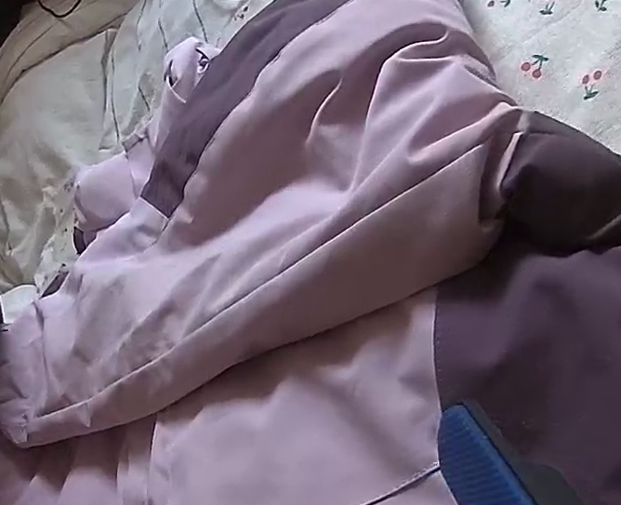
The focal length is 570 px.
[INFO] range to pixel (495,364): 15.1 centimetres
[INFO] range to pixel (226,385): 23.8 centimetres
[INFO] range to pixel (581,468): 12.2 centimetres
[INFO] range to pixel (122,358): 29.0 centimetres
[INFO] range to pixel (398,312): 18.4 centimetres
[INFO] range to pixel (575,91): 20.2 centimetres
